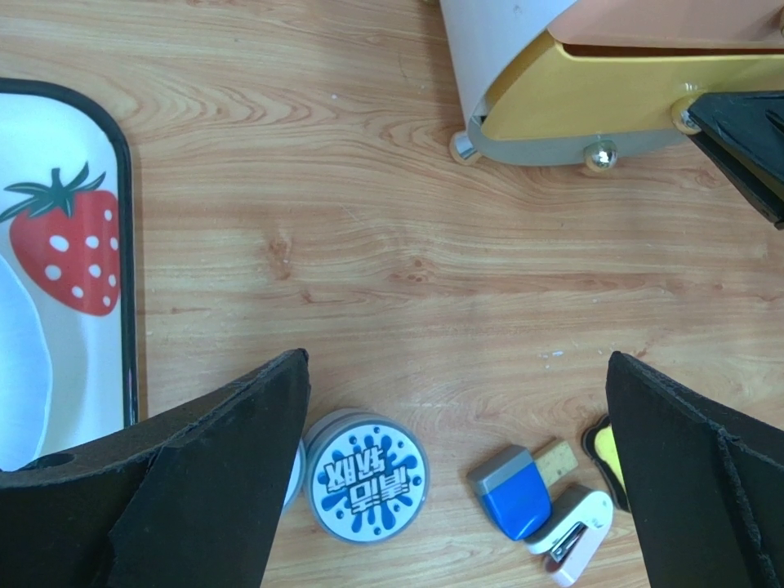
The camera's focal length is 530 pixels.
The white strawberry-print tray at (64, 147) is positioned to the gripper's left.
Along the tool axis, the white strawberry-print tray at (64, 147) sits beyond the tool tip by one hundred seventy-two millimetres.
